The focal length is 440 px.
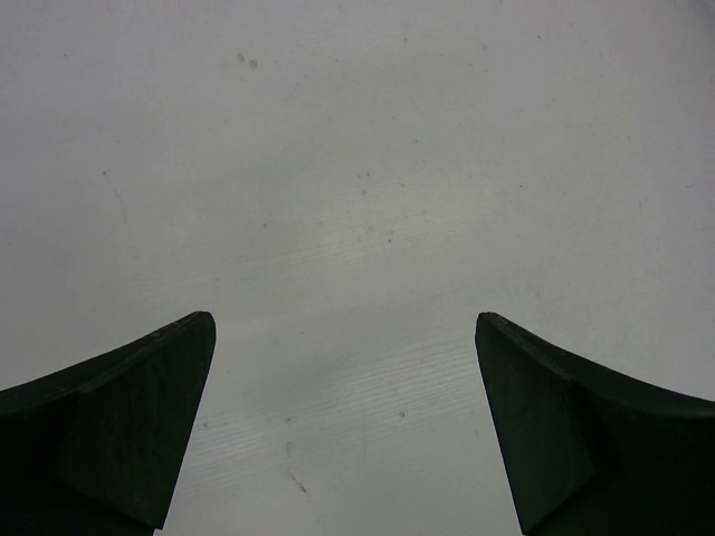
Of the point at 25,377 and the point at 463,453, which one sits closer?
the point at 25,377

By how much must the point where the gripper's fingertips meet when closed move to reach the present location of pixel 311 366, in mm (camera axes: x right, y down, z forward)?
(-33, 57, 195)

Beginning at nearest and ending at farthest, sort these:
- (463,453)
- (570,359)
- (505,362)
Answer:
(570,359), (505,362), (463,453)

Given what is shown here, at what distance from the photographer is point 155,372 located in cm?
10.8

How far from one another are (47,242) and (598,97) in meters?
0.486

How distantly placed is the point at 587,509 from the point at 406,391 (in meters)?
0.285

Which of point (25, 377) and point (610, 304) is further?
point (610, 304)

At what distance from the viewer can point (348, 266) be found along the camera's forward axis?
35.5cm

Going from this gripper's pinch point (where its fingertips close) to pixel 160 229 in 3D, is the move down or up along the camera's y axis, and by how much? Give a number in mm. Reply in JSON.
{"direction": "up", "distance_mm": 50}

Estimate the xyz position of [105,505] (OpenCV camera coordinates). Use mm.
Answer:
(-52, 47, 88)

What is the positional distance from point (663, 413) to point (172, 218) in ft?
1.091

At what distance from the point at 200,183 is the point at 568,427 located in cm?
31.5

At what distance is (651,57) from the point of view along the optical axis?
0.427 metres

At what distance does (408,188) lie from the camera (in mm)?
369

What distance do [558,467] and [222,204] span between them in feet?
0.997

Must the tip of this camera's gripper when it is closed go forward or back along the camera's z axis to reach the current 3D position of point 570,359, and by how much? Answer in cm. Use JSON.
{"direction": "back", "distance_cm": 5.0}

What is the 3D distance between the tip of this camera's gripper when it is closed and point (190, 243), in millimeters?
223

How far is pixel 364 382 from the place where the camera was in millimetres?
352

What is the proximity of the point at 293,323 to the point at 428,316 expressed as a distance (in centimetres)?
11.2

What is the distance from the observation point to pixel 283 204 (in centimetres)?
34.7

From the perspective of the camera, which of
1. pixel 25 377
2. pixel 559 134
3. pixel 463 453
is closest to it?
pixel 25 377

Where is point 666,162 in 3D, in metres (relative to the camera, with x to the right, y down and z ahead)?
(0.300, -0.110, 0.423)

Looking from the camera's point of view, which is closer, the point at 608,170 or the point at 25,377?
the point at 25,377

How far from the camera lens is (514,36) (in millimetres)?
398

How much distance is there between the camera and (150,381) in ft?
0.347

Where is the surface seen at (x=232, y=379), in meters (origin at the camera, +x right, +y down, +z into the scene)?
(-0.097, 0.080, 0.332)

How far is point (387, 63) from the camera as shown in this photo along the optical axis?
37.1 cm
